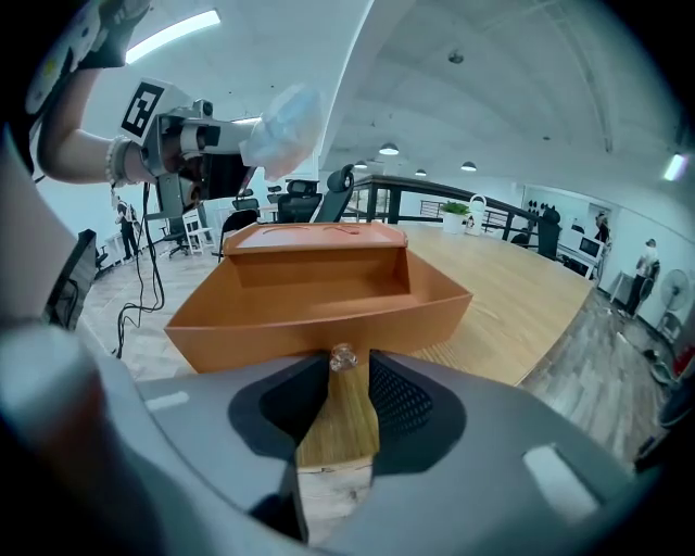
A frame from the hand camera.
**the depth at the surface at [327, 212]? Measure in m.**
~1.078 metres

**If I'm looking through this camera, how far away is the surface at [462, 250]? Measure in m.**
~0.475 metres

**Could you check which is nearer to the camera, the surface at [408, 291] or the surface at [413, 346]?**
The surface at [413, 346]

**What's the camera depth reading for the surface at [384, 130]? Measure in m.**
~4.049 metres

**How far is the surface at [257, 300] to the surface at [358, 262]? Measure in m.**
~0.148 metres

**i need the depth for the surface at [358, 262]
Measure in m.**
~0.237 metres

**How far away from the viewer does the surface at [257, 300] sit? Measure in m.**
~0.196 metres

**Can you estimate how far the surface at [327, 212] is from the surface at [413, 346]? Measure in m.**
~1.069 metres

